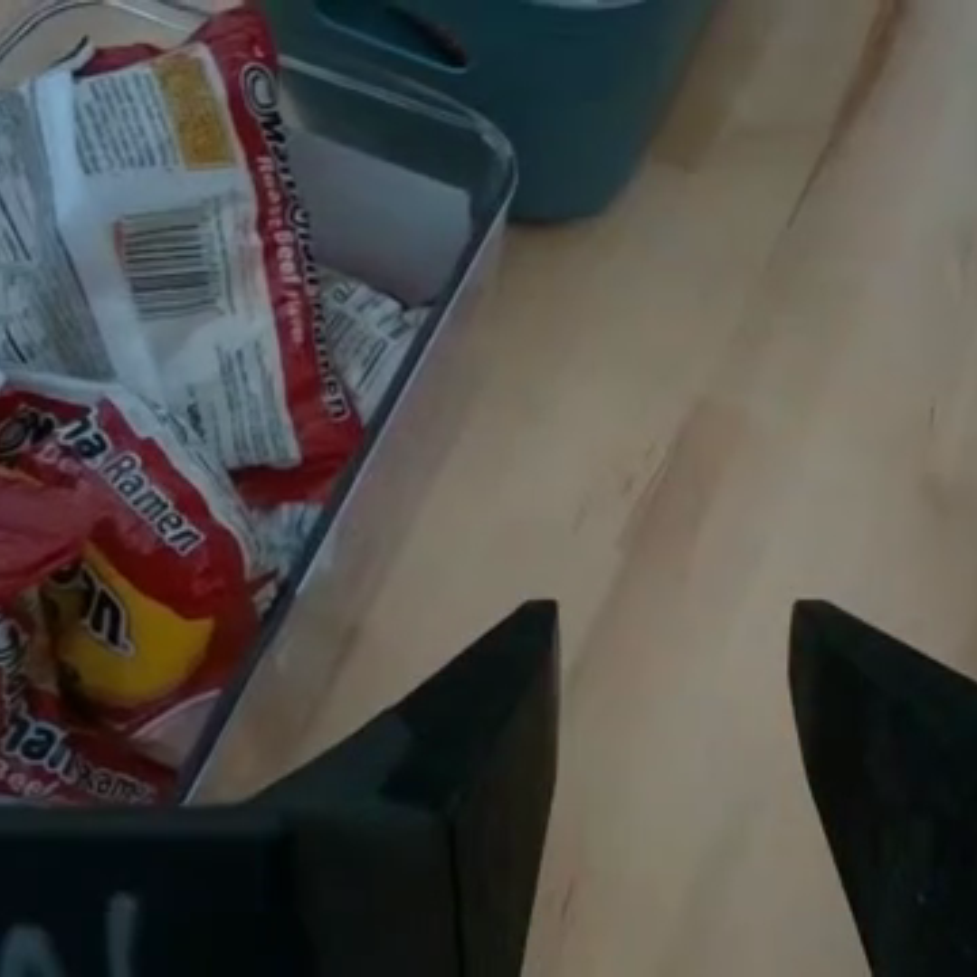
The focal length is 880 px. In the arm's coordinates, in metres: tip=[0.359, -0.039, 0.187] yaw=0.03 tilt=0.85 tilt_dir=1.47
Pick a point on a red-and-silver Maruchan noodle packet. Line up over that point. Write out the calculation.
Red-and-silver Maruchan noodle packet: at (88, 202)
Where the gripper would land: (560, 833)
Gap right in the picture: about -0.128 m
Gap up in the picture: about 0.129 m
Picture right, in the arm's axes = (cos(yaw), sin(yaw)) = (cos(0.03), sin(0.03)) = (1.000, 0.030)
Picture up, in the arm's axes = (-sin(yaw), cos(yaw)) = (-0.030, 1.000)
Move = gap right * picture right + gap up * picture up = -0.128 * (1.000, 0.030) + 0.129 * (-0.030, 1.000) = (-0.132, 0.125) m
New position = tip + move = (0.359, -0.039) + (-0.132, 0.125) = (0.227, 0.086) m
Length of the move = sqrt((-0.132)^2 + 0.125^2) = 0.182 m
Lined up before moving (within 0.02 m)? 0.182 >= 0.02, so no
